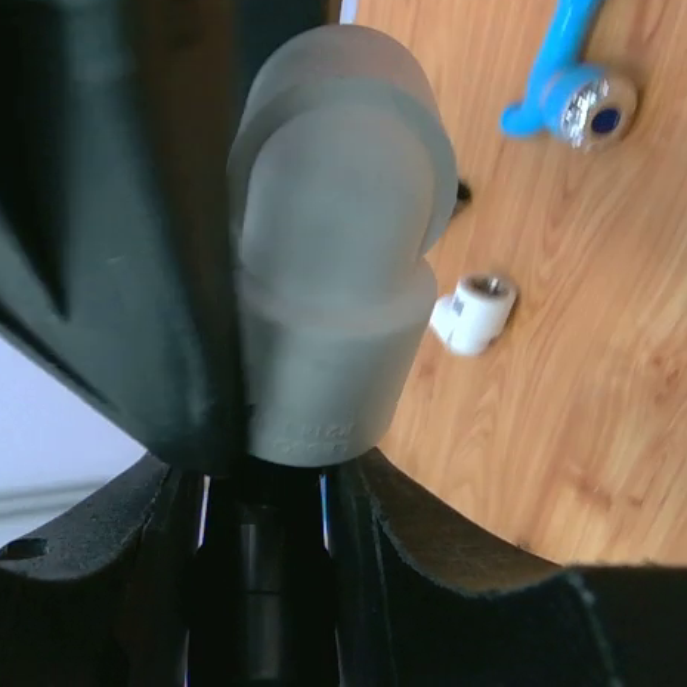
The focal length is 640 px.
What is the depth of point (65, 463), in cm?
80.9
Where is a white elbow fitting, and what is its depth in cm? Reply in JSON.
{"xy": [342, 170], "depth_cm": 8.3}
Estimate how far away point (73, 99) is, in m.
0.052
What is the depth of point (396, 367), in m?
0.096
